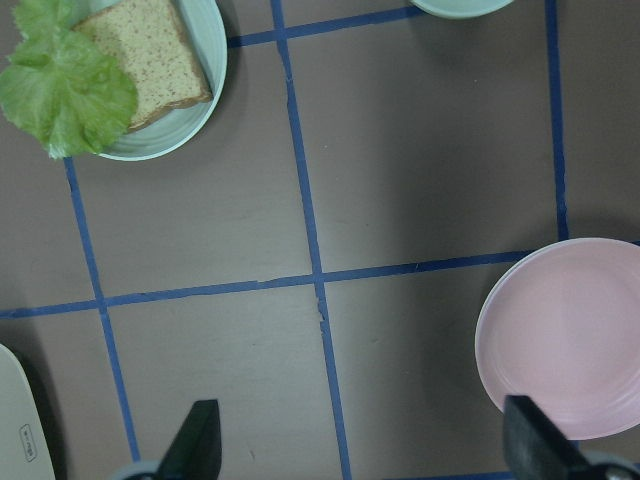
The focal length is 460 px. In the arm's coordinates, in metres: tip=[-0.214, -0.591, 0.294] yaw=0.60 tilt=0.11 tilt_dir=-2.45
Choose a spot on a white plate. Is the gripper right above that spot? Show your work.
White plate: at (181, 124)
Going straight down, the gripper lands at: (370, 260)
Gap right in the picture ≈ -0.185 m
Gap up in the picture ≈ 0.140 m
Picture right, in the arm's axes = (cos(yaw), sin(yaw)) = (cos(0.60), sin(0.60)) = (0.825, 0.565)
Picture up, in the arm's axes = (-sin(yaw), cos(yaw)) = (-0.565, 0.825)
Move = gap right · picture right + gap up · picture up = -0.185 · (0.825, 0.565) + 0.140 · (-0.565, 0.825) = (-0.232, 0.011) m
Goal = tip + move = (-0.214, -0.591) + (-0.232, 0.011) = (-0.446, -0.580) m
Length of the move = √((-0.232)² + 0.011²) = 0.232 m
Lined up (within 0.02 m)? 0.232 ≥ 0.02, so no
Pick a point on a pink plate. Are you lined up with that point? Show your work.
Pink plate: at (558, 329)
Going straight down, the gripper lands at: (370, 260)
Gap right in the picture ≈ 0.182 m
Gap up in the picture ≈ -0.067 m
Picture right, in the arm's axes = (cos(yaw), sin(yaw)) = (cos(0.60), sin(0.60)) = (0.825, 0.565)
Picture up, in the arm's axes = (-sin(yaw), cos(yaw)) = (-0.565, 0.825)
Move = gap right · picture right + gap up · picture up = 0.182 · (0.825, 0.565) + (-0.067) · (-0.565, 0.825) = (0.188, 0.048) m
Goal = tip + move = (-0.214, -0.591) + (0.188, 0.048) = (-0.026, -0.543) m
Length of the move = √(0.188² + 0.048²) = 0.194 m
Lined up (within 0.02 m)? 0.194 ≥ 0.02, so no
